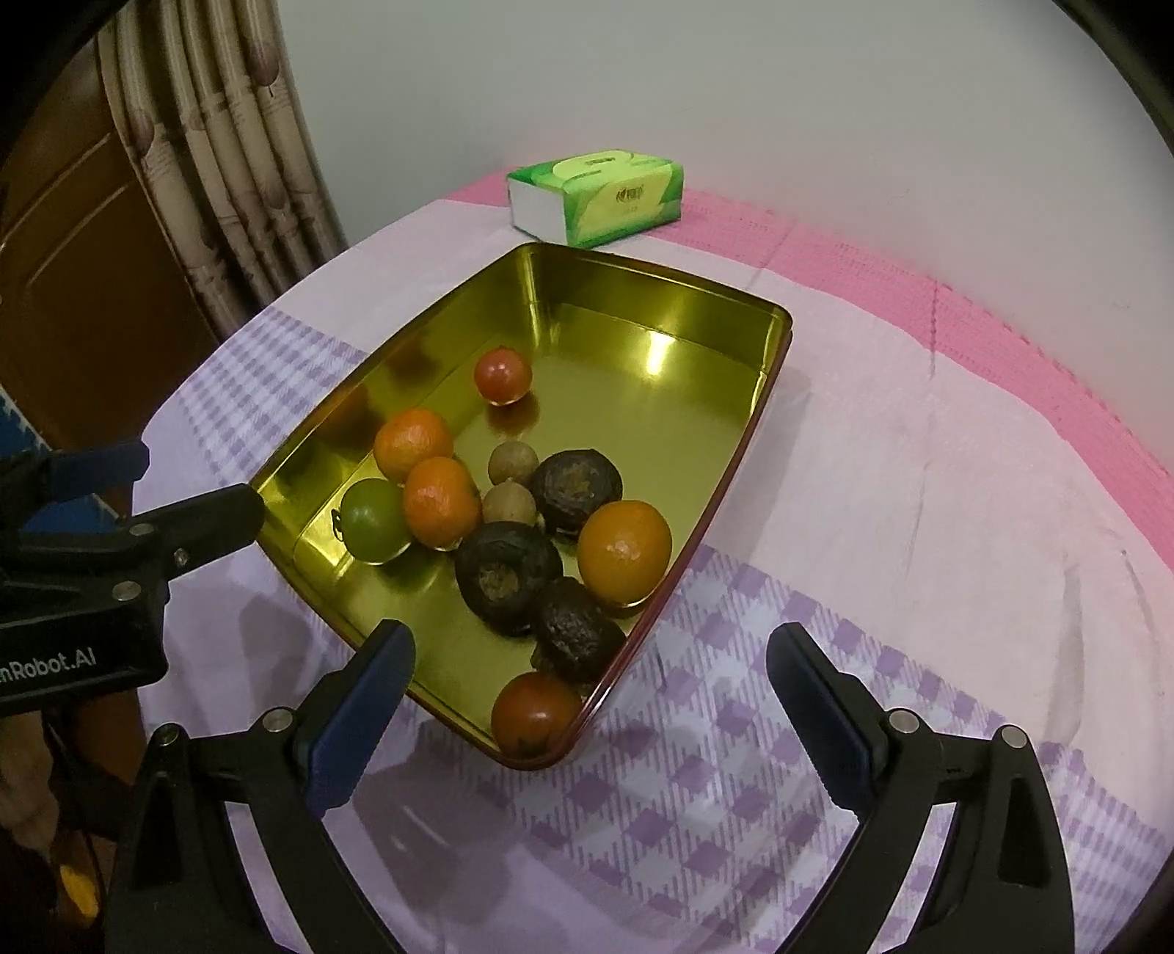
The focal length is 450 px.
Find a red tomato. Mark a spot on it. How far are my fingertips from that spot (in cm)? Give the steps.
Where the fingertips would meet: at (592, 622), depth ≈ 12.9 cm
Red tomato: at (503, 376), depth ≈ 22.0 cm
Ahead = object depth - fingertip depth = 22.0 - 12.9 = 9.1 cm
Right of the fingertips ≈ -4.4 cm
Down from the fingertips ≈ -9.8 cm
Total distance = √(ahead² + right² + down²) = √(9.1² + (-4.4)² + (-9.8)²) = 14.1 cm
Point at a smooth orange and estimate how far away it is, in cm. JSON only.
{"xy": [417, 435], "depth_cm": 19.1}
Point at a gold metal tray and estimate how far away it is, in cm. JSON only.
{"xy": [658, 365], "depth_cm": 24.8}
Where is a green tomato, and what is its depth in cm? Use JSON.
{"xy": [368, 518], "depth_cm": 16.9}
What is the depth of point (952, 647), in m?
0.149
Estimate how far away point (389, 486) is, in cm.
18.0
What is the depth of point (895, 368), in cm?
24.6
